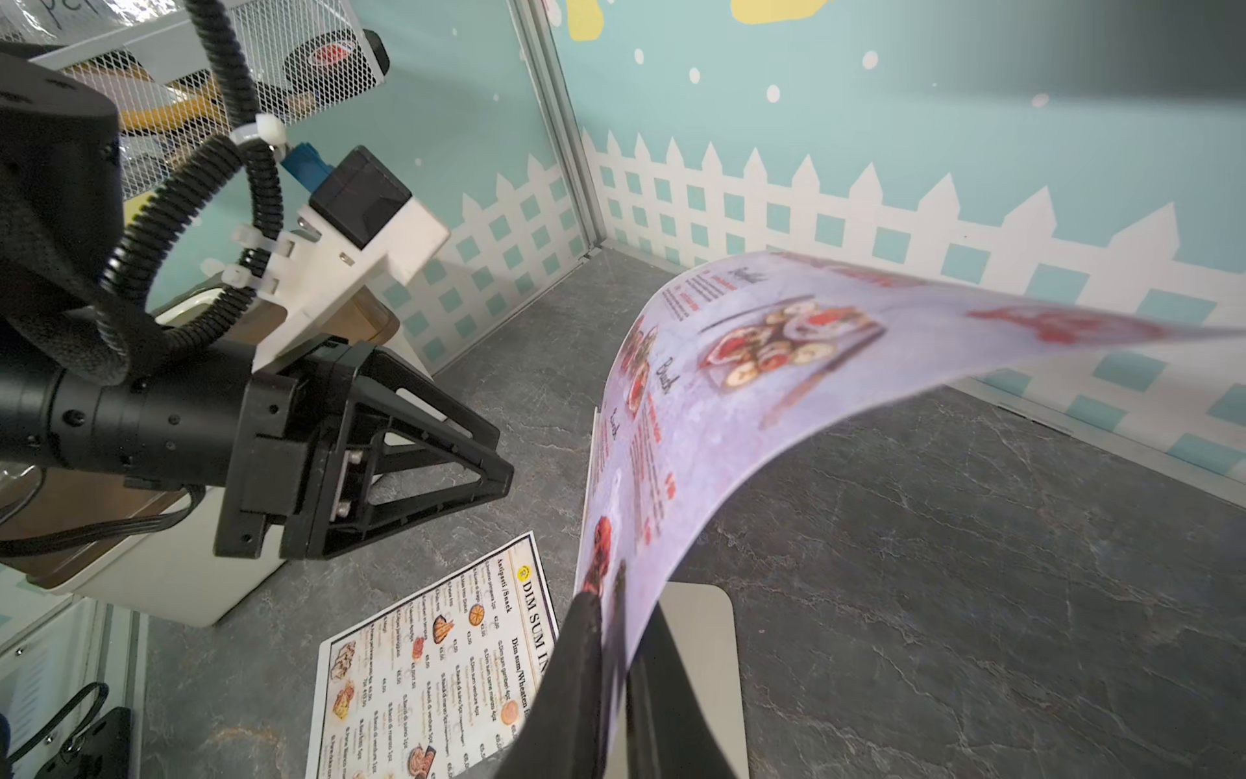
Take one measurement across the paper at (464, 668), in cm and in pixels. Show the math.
Real size: about 20.9 cm
Opposite edges: (309, 752), (554, 620)
Size in pixels = sqrt((554 - 309)^2 + (752 - 620)^2) = 278 px
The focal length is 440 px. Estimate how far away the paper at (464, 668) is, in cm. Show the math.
Distance = focal length * real size / size in pixels = 440 * 20.9 / 278 = 33.1 cm
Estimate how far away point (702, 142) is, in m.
0.51
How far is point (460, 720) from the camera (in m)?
0.33
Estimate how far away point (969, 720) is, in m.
0.26
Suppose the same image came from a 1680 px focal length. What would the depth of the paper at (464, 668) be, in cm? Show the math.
Distance = focal length * real size / size in pixels = 1680 * 20.9 / 278 = 126.3 cm
